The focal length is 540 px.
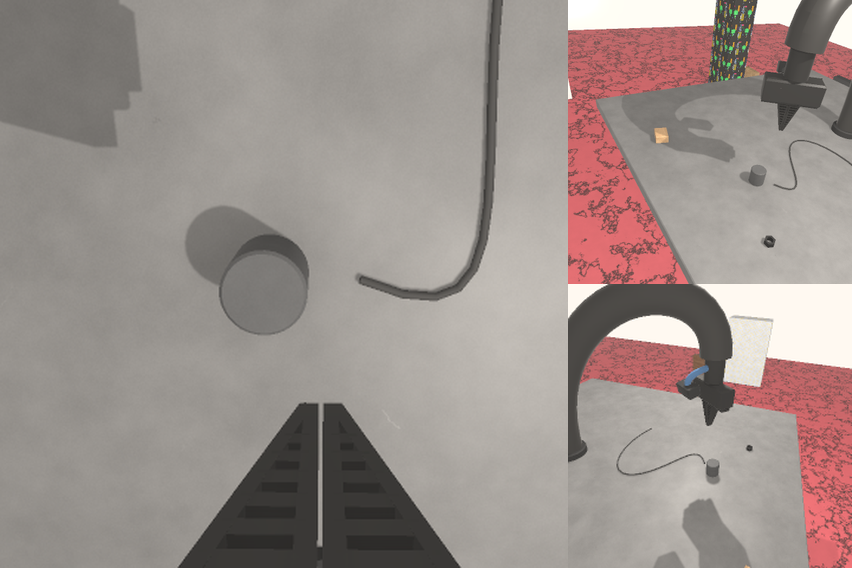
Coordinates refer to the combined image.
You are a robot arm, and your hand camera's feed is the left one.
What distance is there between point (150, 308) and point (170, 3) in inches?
5.37

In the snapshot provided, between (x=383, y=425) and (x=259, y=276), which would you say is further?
(x=383, y=425)

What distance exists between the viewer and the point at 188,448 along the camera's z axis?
0.287 m

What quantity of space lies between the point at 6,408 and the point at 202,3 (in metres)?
0.220

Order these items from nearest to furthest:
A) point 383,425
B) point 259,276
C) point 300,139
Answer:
point 259,276 → point 300,139 → point 383,425

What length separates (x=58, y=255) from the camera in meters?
0.262

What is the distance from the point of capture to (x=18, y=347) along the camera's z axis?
0.907 feet

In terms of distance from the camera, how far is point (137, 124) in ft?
0.799

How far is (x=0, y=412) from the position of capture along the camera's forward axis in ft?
0.942

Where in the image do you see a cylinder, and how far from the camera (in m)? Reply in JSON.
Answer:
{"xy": [265, 286], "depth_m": 0.220}

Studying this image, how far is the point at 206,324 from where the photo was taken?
0.267 meters

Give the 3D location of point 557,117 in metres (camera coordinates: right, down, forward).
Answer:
(0.121, -0.074, 0.231)

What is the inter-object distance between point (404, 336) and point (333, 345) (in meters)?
0.036

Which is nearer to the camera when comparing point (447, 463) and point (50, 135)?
point (50, 135)

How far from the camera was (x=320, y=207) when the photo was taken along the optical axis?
24.8cm

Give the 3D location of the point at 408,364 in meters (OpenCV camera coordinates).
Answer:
(0.063, 0.041, 0.267)

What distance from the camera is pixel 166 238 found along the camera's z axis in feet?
0.843

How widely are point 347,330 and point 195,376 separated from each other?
0.080 meters
